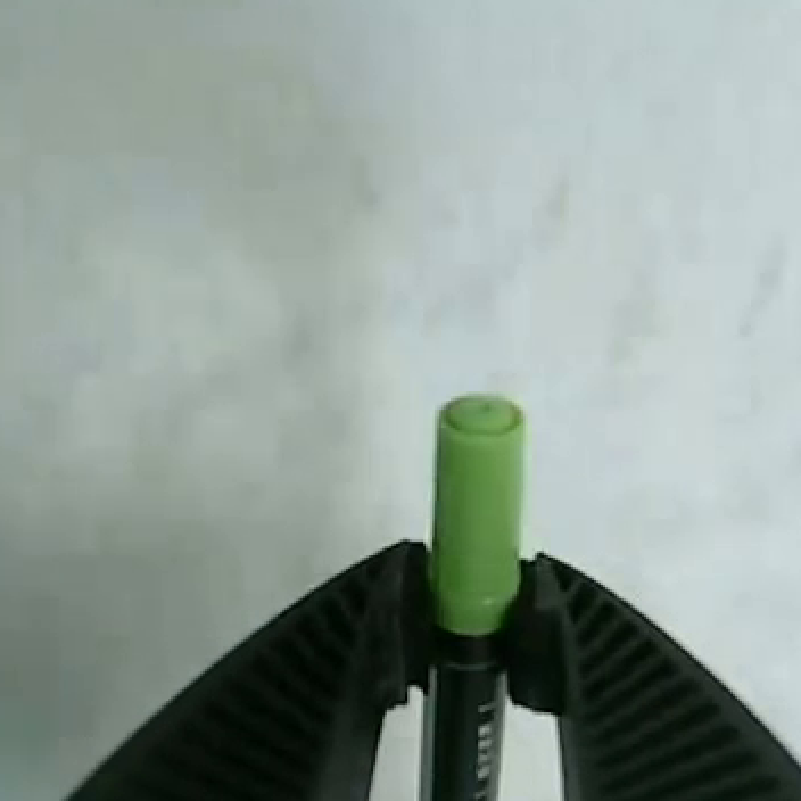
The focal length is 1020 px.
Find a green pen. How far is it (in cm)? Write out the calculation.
Location: (474, 483)
Endpoints: (429, 692), (504, 696)
Size in pixels = √((504 - 429)² + (696 - 692)²) = 75 px
True size ≈ 1.0 cm
Depth = focal length × true size / size in pixels = 1020 × 1.0 / 75 = 13.6 cm
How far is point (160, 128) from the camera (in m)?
0.198
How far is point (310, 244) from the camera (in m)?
0.203
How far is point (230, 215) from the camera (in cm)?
20.2
